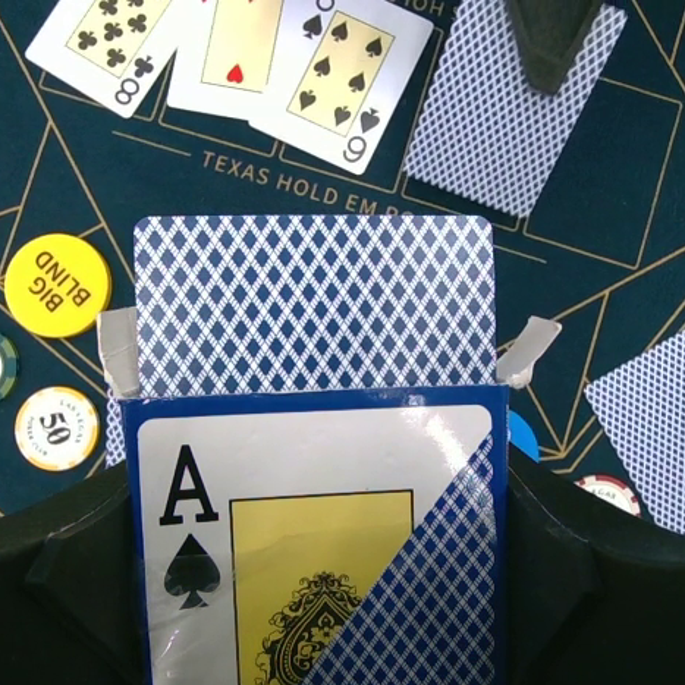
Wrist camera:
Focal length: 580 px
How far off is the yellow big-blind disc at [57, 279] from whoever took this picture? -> 27.5cm
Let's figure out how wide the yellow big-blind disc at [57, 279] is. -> 5.1cm
